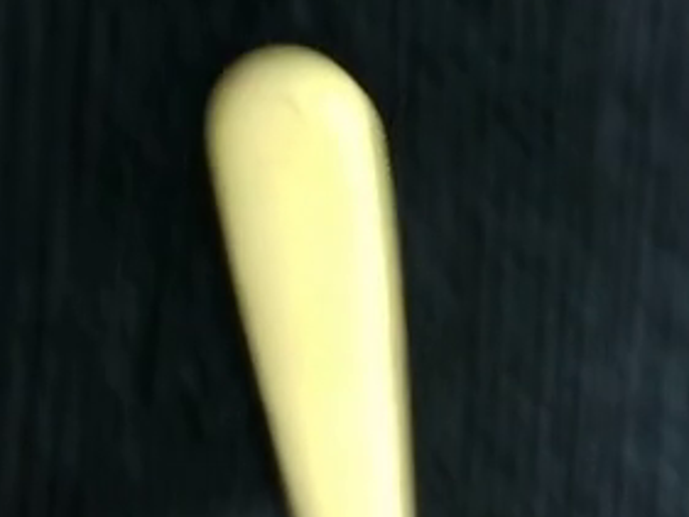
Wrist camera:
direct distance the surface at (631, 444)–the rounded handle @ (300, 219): 58 millimeters
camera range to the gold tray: No gold tray visible
